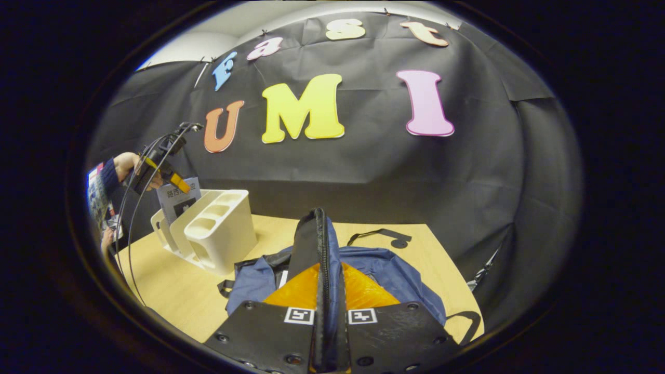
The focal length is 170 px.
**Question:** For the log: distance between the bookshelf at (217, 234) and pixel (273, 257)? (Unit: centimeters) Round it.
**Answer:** I'd say 14 centimeters.

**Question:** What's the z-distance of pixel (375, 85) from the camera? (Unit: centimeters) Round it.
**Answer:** About 44 centimeters from the camera.

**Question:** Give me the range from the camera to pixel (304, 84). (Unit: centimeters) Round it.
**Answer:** About 51 centimeters from the camera.

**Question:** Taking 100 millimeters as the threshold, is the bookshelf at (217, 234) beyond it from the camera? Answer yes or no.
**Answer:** Yes.

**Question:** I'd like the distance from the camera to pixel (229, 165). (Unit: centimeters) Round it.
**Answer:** 70 centimeters.

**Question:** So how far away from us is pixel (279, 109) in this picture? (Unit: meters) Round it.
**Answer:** 0.57 meters from the camera.

